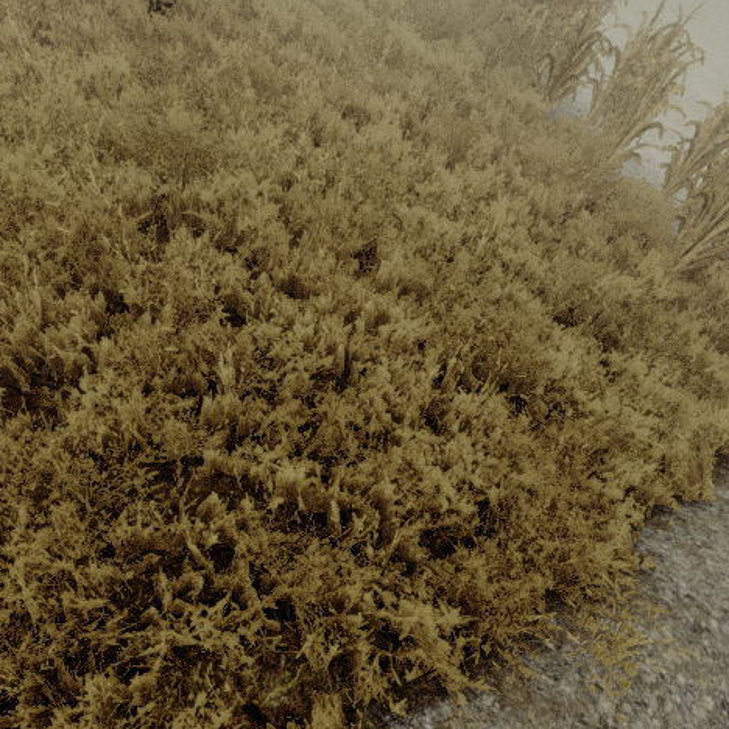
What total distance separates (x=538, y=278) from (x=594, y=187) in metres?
2.47

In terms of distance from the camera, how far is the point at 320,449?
3.42m

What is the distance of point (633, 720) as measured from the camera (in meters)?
2.48

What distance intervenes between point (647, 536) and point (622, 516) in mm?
225

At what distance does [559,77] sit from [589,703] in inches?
330

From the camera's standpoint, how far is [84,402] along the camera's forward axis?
2789 mm

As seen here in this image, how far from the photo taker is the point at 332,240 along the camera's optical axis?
14.5 ft

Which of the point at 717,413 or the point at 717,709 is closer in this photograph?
the point at 717,709

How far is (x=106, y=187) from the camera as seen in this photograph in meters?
4.12

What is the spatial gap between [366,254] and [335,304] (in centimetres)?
114

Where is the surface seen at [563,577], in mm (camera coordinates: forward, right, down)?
(3239, 1332, 1429)

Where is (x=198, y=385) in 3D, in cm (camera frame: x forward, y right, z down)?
(347, -115, 16)

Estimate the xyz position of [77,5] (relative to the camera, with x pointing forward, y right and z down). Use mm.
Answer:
(5445, -2971, -3694)

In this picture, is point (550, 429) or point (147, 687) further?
point (550, 429)

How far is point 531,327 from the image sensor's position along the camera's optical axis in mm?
4341

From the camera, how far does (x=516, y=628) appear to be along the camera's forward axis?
8.74 feet

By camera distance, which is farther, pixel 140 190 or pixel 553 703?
pixel 140 190

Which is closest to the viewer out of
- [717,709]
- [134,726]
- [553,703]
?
[134,726]

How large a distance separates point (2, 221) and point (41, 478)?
208 cm

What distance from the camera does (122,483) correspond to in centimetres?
301

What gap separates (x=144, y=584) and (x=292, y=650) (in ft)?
2.96

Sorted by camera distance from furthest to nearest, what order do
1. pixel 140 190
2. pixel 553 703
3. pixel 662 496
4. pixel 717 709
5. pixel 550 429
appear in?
pixel 140 190 → pixel 662 496 → pixel 550 429 → pixel 717 709 → pixel 553 703

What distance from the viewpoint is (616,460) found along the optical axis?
398 centimetres
